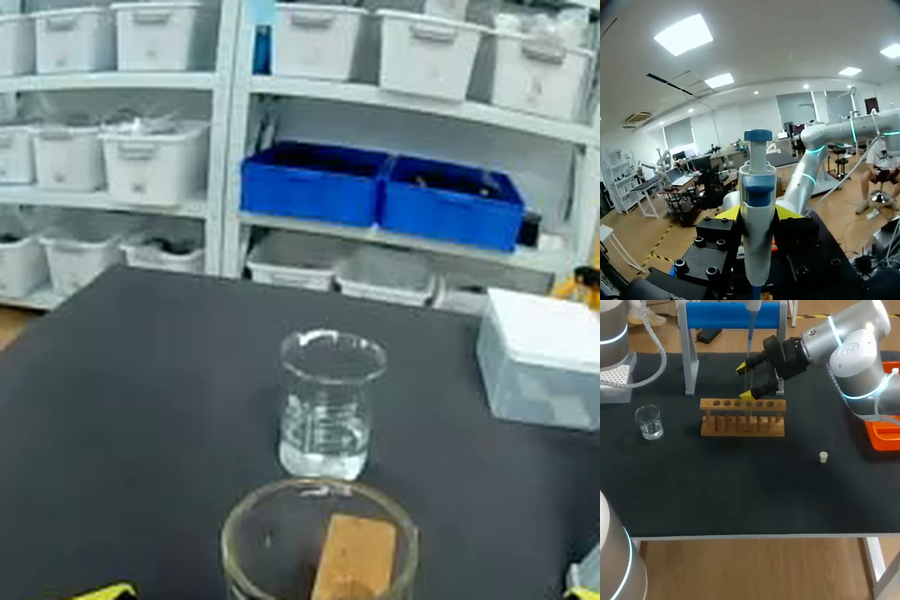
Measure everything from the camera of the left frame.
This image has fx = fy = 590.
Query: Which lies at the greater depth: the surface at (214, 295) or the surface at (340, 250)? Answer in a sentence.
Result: Given the surface at (214, 295) and the surface at (340, 250), the farther one from the lens is the surface at (340, 250).
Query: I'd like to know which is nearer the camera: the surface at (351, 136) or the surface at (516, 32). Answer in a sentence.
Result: In this photo, of the surface at (351, 136) and the surface at (516, 32), the one closer to the camera is the surface at (516, 32).
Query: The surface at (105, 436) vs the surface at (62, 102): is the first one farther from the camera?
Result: no
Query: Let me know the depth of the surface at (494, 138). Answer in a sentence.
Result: The range from the camera to the surface at (494, 138) is 212 cm.
